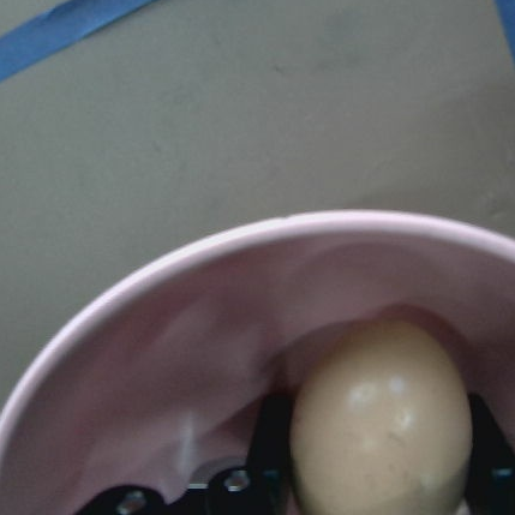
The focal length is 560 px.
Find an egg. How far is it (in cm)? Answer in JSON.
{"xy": [381, 415], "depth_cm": 12.1}
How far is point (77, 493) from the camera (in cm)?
15.8
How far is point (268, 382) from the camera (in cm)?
16.2
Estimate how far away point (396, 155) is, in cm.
13.9
